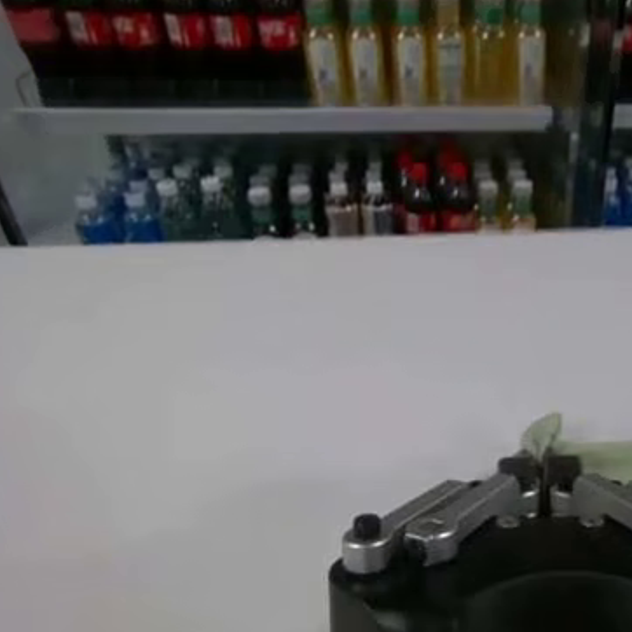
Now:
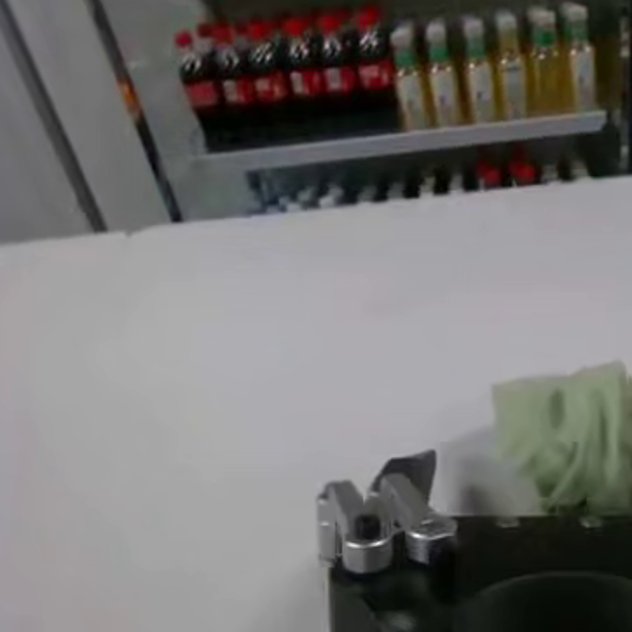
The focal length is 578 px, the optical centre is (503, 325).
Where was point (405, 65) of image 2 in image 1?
[319, 24]
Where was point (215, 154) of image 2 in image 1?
[54, 108]
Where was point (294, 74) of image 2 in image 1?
[168, 16]
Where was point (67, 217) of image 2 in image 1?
out of view
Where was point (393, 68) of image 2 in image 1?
[303, 27]
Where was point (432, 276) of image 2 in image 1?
[366, 407]
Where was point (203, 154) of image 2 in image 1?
[36, 106]
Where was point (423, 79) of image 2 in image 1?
[340, 45]
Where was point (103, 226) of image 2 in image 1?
out of view
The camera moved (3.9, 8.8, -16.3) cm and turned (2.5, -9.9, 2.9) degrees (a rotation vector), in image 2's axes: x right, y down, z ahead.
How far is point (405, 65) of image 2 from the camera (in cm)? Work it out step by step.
Match in image 1: (319, 24)
Lens distortion: small
Corrected for the turn = (319, 24) rotated by (-2.5, 9.9, -2.9) degrees = (414, 73)
Parallax in x = 414 - 405 = 9 px, too small to triangulate
Estimated depth ≈ 116.5 cm
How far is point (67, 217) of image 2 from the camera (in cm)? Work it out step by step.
Match in image 1: out of view, so can't triangulate
Estimated depth ≈ 186.2 cm
